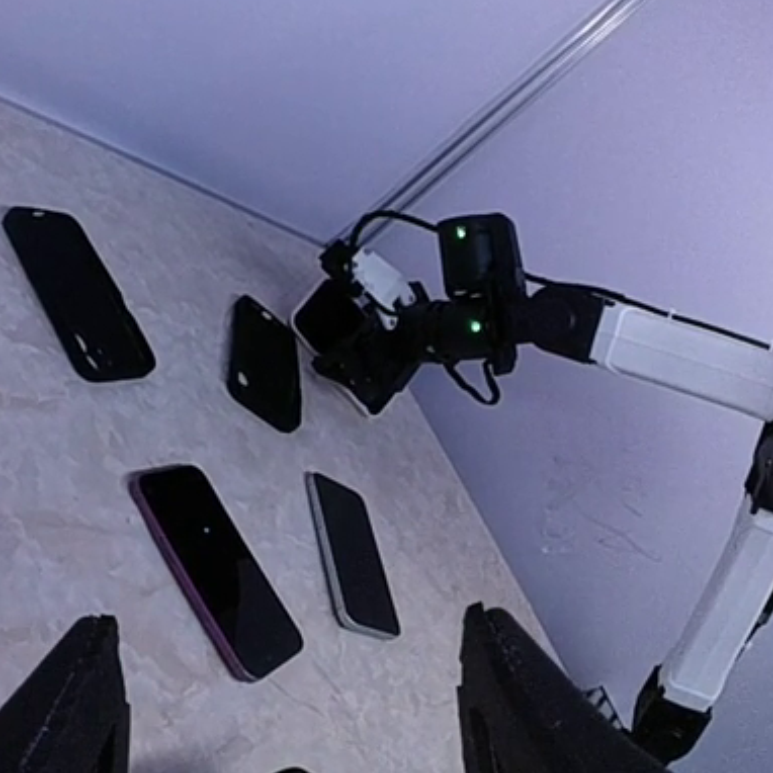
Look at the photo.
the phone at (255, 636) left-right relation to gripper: left
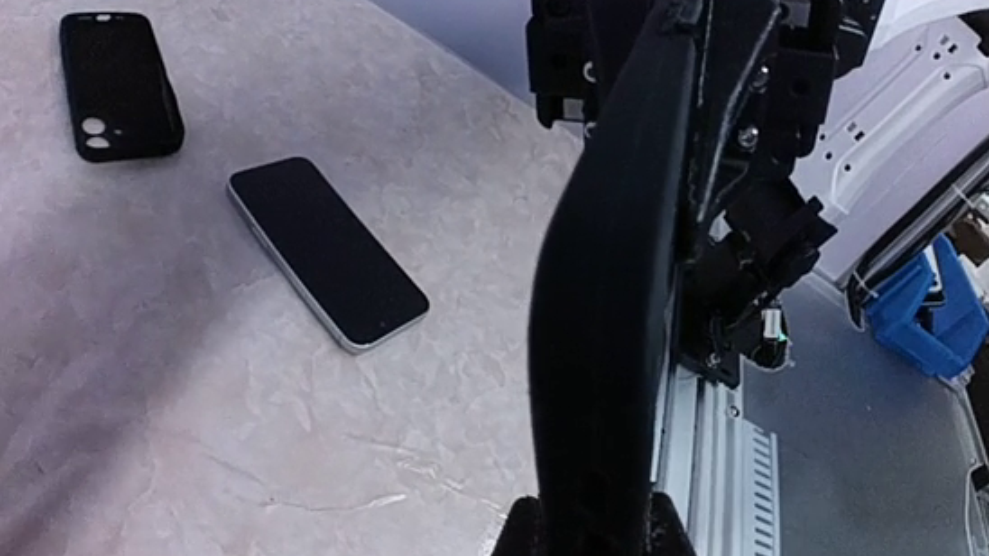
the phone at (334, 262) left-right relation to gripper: left
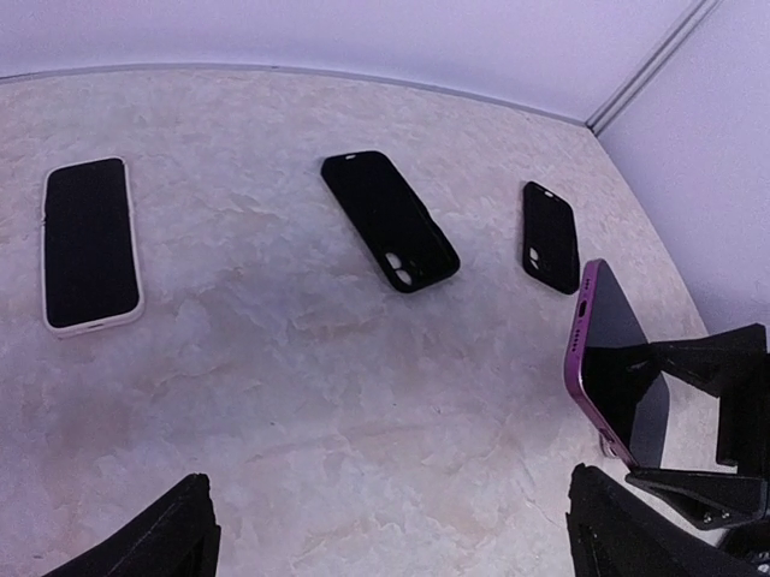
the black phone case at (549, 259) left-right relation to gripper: right
